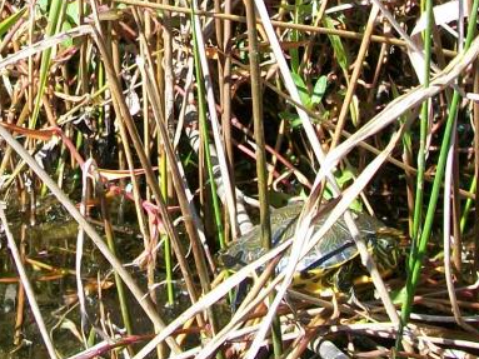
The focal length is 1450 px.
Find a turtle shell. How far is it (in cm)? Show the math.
Location: (323, 250)
Edge pixels: (225, 248), (398, 240)
Size in pixels = sqrt((398 - 225)^2 + (248 - 240)^2) = 173 px
True size: about 18.5 cm
Distance from the camera = focal length * true size / size in pixels = 1450 * 18.5 / 173 = 155.1 cm
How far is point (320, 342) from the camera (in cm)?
141.3
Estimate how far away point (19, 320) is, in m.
1.65
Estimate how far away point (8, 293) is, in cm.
173.2
